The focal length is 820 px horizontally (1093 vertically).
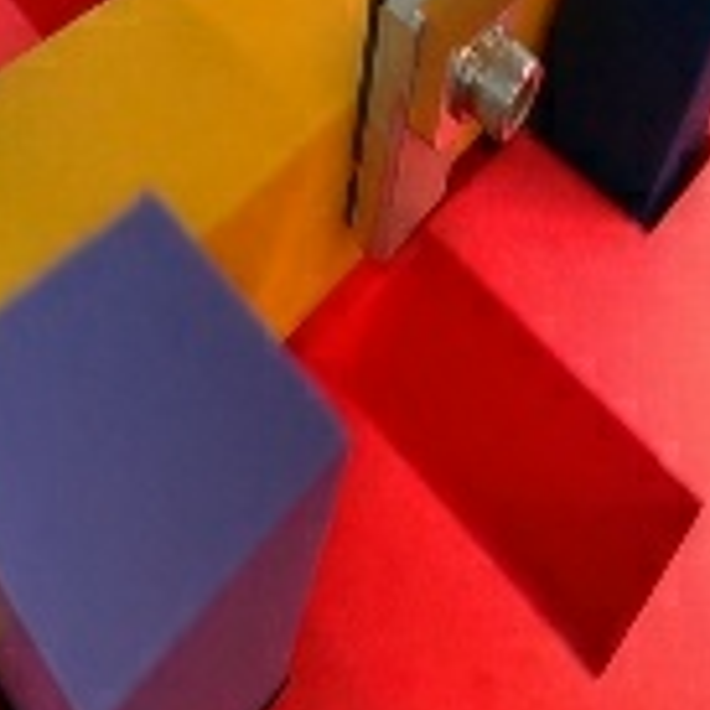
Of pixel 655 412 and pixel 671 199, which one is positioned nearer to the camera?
pixel 655 412

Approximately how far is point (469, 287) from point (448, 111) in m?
0.055

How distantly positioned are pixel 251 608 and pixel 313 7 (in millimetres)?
76

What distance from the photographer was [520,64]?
10.6 centimetres

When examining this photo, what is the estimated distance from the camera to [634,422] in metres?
0.151

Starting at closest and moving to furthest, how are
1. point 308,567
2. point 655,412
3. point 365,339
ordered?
point 308,567 → point 655,412 → point 365,339

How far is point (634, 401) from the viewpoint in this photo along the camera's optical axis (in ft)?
0.501

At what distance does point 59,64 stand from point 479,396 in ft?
0.323

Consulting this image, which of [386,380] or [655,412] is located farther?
[386,380]

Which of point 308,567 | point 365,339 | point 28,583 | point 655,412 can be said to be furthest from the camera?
point 365,339

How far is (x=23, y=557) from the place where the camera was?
0.066 m

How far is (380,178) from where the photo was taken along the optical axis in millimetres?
120

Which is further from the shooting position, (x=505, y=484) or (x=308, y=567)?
(x=505, y=484)

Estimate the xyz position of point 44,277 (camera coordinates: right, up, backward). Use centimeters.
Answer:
(-3.1, 0.6, -7.9)

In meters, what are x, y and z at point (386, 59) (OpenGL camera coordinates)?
(0.004, 0.030, -0.109)

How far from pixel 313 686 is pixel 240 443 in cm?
5.5

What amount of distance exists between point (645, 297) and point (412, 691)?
78 mm

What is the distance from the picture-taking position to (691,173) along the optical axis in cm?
18.9

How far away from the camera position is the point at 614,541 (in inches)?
6.44

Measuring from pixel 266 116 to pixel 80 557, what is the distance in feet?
0.201

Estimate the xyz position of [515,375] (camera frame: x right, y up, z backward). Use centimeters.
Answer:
(3.1, -0.3, -16.4)

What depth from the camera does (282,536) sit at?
74 millimetres

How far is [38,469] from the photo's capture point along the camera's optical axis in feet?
0.228
